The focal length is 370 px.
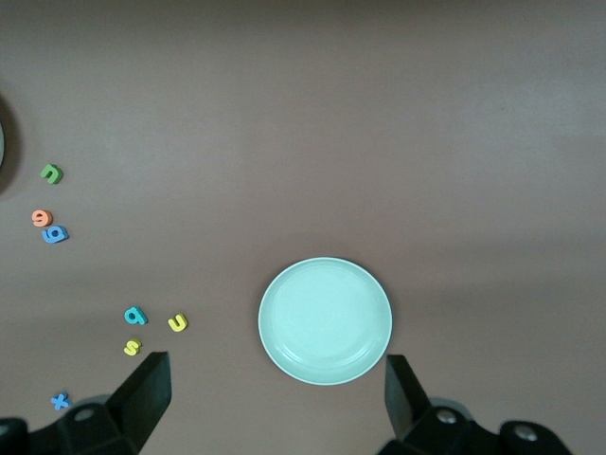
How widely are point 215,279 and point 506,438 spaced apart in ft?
1.674

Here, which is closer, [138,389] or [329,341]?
[138,389]

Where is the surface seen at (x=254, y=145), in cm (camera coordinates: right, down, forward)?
(-7.5, -12.3, 53.8)

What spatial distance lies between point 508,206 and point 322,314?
319mm

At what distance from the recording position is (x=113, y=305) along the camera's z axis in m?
0.581

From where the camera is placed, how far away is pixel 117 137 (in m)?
0.546

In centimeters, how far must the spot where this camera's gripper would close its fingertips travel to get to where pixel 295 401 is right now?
47.7

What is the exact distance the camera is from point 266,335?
0.555 metres

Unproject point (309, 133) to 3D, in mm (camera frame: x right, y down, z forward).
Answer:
(6, -139, 532)

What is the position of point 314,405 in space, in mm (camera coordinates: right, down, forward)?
(15, 283, 587)

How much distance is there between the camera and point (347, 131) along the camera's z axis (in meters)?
0.529

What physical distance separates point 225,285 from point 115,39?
0.397m

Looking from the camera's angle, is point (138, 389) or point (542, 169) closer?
point (138, 389)

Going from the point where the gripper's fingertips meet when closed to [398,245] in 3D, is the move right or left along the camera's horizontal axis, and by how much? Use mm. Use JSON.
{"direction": "right", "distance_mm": 149}

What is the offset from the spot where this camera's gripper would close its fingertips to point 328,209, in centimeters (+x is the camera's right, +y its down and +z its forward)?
(4.5, -8.8, 38.1)

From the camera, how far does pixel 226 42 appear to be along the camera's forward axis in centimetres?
52.1

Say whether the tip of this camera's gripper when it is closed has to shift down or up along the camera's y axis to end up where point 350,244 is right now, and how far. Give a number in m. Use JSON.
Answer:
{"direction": "up", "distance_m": 0.037}

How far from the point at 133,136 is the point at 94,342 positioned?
337mm

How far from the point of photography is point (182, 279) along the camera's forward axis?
57.0 centimetres

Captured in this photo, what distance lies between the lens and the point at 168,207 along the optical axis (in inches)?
21.90

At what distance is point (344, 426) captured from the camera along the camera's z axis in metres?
0.590

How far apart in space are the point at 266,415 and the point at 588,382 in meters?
0.506

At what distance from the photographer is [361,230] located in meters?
0.547

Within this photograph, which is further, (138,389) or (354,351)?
(354,351)

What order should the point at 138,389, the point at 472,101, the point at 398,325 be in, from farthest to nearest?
the point at 398,325 > the point at 472,101 > the point at 138,389

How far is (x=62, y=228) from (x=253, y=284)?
12.18 inches

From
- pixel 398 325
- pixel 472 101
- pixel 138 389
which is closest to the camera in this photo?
pixel 138 389
